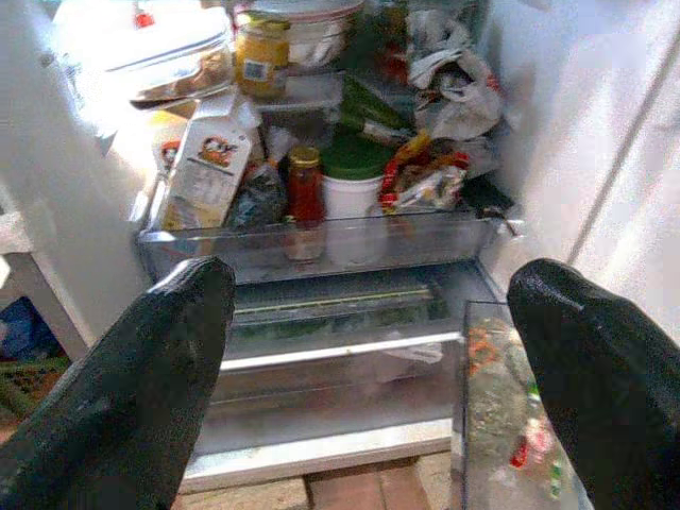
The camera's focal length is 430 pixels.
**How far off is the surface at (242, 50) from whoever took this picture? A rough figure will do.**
501 mm

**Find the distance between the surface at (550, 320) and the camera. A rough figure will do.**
83 mm

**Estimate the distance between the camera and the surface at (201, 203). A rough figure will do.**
513 mm

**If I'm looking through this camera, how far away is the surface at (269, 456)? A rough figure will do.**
689 mm

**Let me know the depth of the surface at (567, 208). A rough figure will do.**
446 mm

